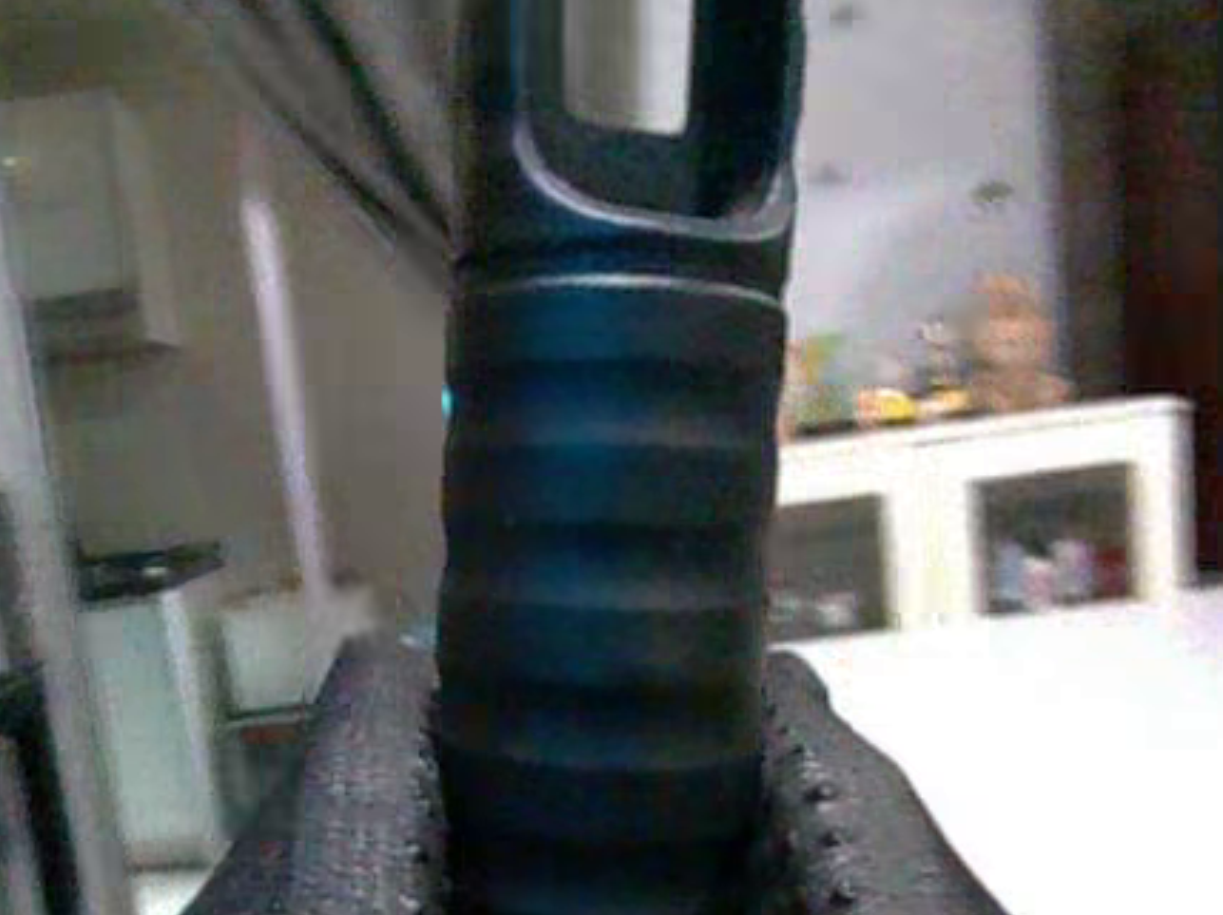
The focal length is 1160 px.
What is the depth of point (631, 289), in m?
0.069
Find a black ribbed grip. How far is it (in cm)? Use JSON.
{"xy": [617, 320], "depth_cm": 6.9}
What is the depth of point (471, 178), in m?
0.072
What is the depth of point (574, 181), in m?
0.069
